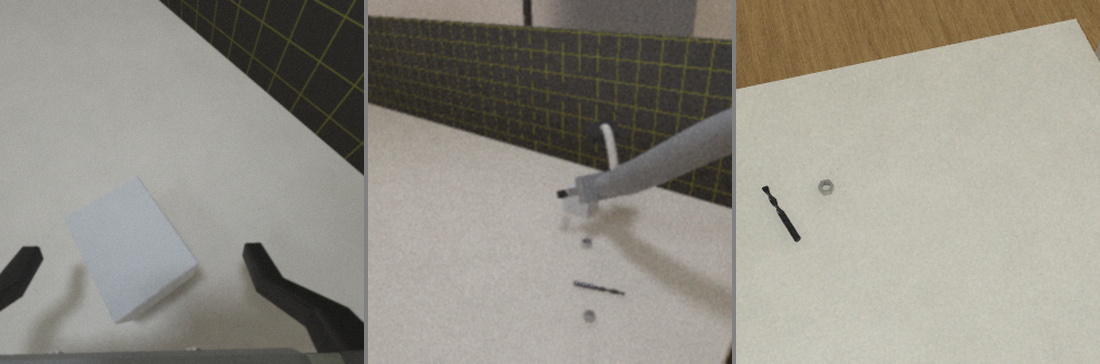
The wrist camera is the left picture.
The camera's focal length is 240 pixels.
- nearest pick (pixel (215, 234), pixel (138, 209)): Pixel (138, 209).
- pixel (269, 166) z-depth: 19.8 cm.
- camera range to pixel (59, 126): 21.2 cm.
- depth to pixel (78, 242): 11.7 cm.
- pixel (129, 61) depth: 25.6 cm.
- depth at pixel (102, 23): 28.9 cm.
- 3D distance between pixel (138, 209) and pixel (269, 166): 12.0 cm.
